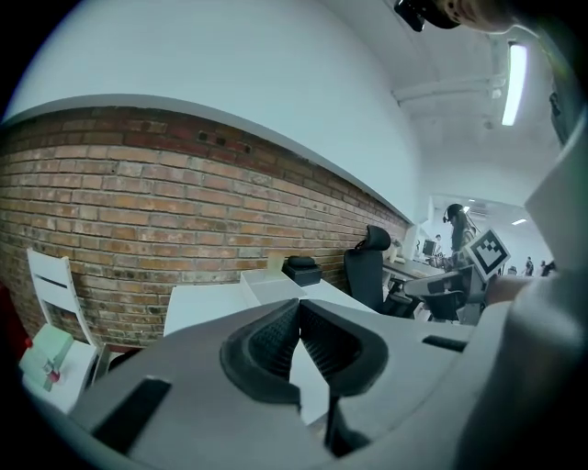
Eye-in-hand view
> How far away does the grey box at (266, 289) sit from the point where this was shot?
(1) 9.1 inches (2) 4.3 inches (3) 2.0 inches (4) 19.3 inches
(4)
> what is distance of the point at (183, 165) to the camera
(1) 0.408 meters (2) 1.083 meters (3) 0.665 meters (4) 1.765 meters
(1)
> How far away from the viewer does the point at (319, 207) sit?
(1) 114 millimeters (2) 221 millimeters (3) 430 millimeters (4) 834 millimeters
(4)
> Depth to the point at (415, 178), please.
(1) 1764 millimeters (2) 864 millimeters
(1)
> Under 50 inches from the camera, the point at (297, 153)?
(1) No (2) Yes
(2)
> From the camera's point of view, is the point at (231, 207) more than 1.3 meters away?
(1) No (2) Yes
(1)
